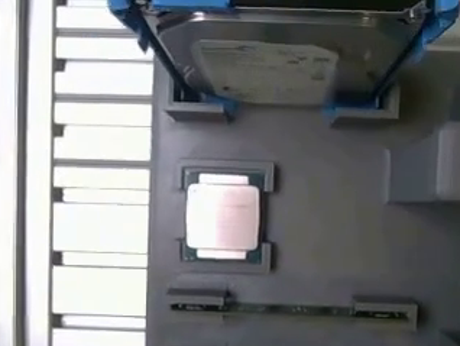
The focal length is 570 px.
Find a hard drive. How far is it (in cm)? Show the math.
Position in the image: (266, 34)
Endpoints: (123, 21), (435, 38)
Apparent span = √((435 - 123)² + (38 - 21)²) = 312 px
True span ≈ 11.3 cm
Distance = focal length · true span / apparent span = 570 · 11.3 / 312 = 20.6 cm
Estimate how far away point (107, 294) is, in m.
0.360
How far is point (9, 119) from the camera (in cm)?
35.6
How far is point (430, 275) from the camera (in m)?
0.341
